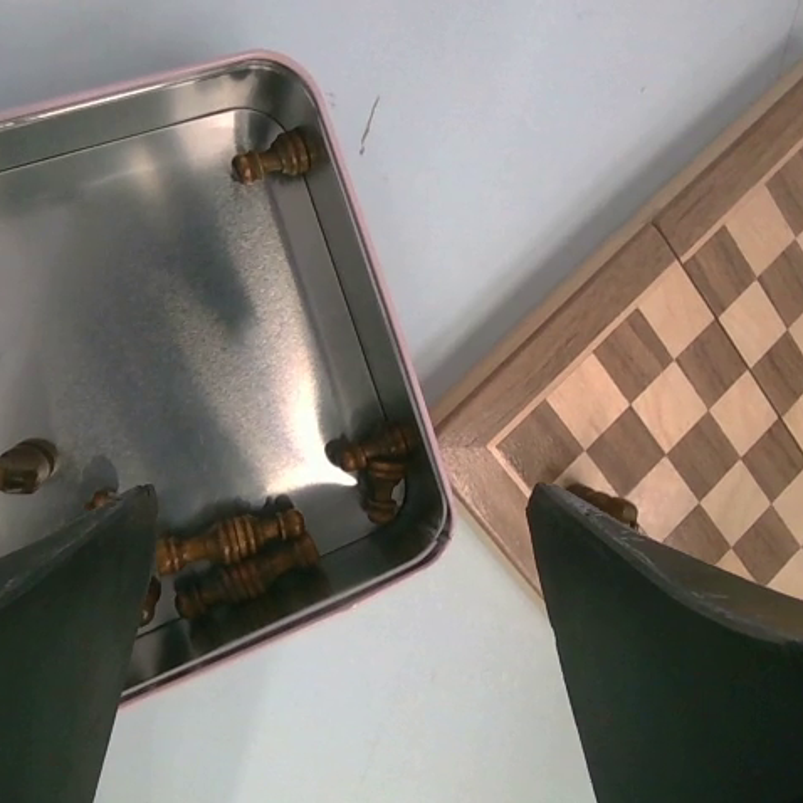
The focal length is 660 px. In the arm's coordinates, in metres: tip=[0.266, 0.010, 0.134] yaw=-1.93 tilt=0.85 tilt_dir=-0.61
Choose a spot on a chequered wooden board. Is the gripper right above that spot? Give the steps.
Chequered wooden board: pixel (723, 410)
Spot straight below the gripper: (267, 433)
Offset right in the image ≈ 0.206 m
Offset up in the image ≈ 0.005 m
Image right, in the arm's axes = (cos(yaw), sin(yaw)) = (cos(-1.93), sin(-1.93)) = (-0.352, -0.936)
Image up, in the arm's axes = (-sin(yaw), cos(yaw)) = (0.936, -0.352)
Move = offset right × image right + offset up × image up = 0.206 × (-0.352, -0.936) + 0.005 × (0.936, -0.352) = (-0.068, -0.195) m
New position = tip + move = (0.266, 0.010) + (-0.068, -0.195) = (0.198, -0.185) m
Distance to move = √((-0.068)² + (-0.195)²) = 0.207 m
Lined up (within 0.02 m)? 0.207 ≥ 0.02, so no
